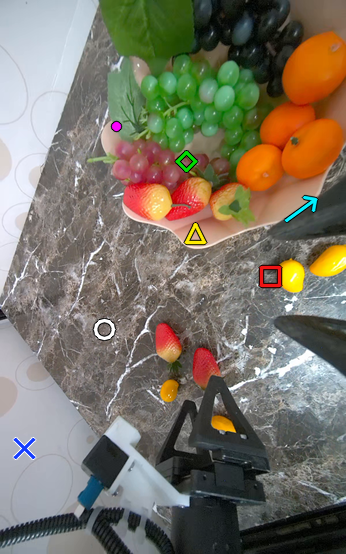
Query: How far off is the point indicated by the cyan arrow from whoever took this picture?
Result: About 6.7 cm
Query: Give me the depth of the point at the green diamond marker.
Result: About 22.1 cm
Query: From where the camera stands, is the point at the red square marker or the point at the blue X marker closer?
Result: The point at the red square marker
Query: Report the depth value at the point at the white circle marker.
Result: About 39.4 cm
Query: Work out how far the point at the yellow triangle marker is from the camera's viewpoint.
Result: About 22.6 cm
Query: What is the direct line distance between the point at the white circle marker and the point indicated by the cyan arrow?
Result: About 39.2 cm
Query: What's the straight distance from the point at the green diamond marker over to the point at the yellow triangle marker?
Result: About 8.1 cm
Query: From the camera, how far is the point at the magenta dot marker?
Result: About 21.0 cm
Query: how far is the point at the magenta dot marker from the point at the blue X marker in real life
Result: About 64.0 cm
